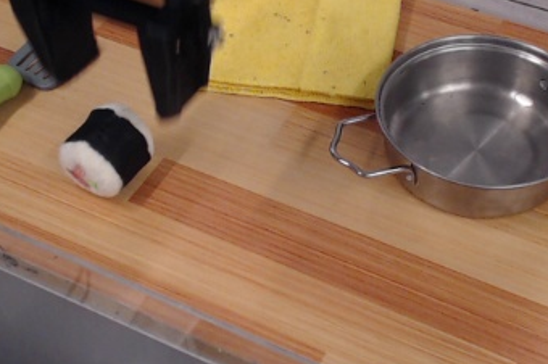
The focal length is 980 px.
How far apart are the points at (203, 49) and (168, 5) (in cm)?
2.1
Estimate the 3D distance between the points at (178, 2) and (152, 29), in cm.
1.4
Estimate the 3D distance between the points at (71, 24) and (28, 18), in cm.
2.2
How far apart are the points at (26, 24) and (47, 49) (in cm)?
1.3
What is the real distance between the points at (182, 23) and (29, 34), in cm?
8.0
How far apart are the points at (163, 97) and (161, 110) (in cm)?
0.9
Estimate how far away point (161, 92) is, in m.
0.384
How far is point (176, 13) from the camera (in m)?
0.362
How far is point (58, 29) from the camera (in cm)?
40.7
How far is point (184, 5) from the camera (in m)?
0.364
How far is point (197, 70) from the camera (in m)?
0.401
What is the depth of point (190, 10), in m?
0.362
